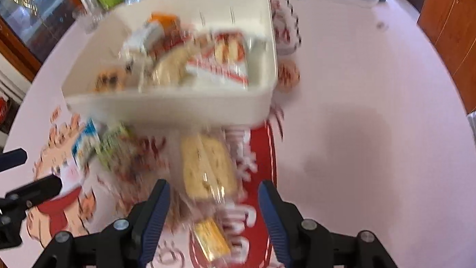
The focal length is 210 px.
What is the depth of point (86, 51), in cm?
30.8
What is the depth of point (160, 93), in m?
0.205
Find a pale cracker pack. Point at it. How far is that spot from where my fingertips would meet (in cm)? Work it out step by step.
Where the fingertips would meet: pixel (215, 187), depth ≈ 12.9 cm
Pale cracker pack: pixel (208, 164), depth ≈ 22.0 cm
Ahead = object depth - fingertip depth = 22.0 - 12.9 = 9.1 cm
Right of the fingertips ≈ -0.7 cm
Down from the fingertips ≈ 0.1 cm
Straight-line distance = sqrt(ahead^2 + right^2 + down^2) = sqrt(9.1^2 + (-0.7)^2 + 0.1^2) = 9.1 cm
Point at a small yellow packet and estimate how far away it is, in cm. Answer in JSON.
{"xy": [212, 238], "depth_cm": 19.4}
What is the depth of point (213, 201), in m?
0.211
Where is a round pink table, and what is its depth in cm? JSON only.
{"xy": [367, 134], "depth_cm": 22.4}
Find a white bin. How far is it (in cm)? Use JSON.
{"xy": [172, 106], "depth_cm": 22.9}
